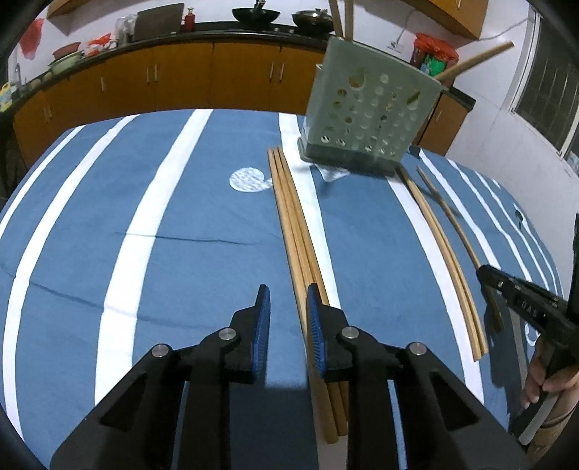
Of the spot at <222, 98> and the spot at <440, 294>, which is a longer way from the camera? the spot at <222, 98>
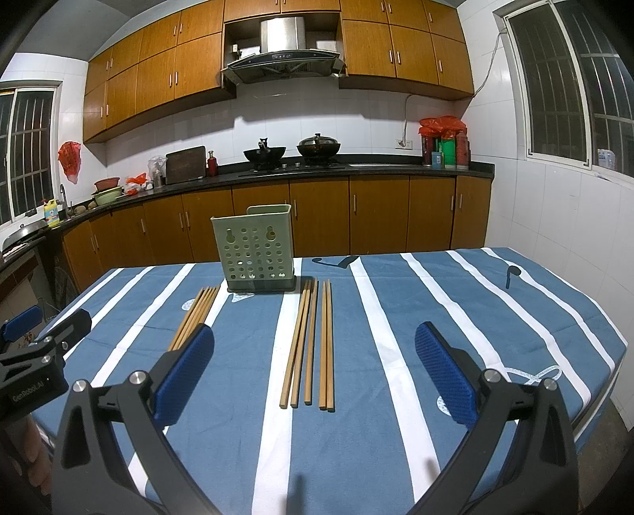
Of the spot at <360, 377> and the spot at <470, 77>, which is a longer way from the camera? the spot at <470, 77>
